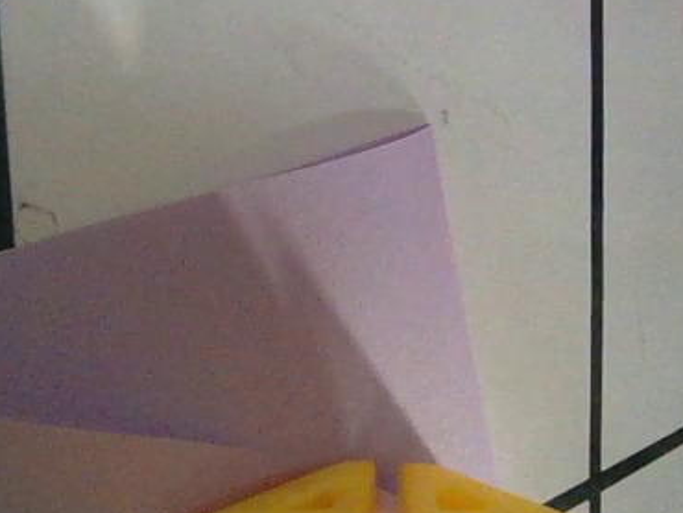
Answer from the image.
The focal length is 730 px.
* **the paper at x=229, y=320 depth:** 8.4 cm.
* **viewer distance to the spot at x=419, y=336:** 10.4 cm.
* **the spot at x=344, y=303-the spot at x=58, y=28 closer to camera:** The spot at x=58, y=28.
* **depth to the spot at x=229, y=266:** 8.4 cm.
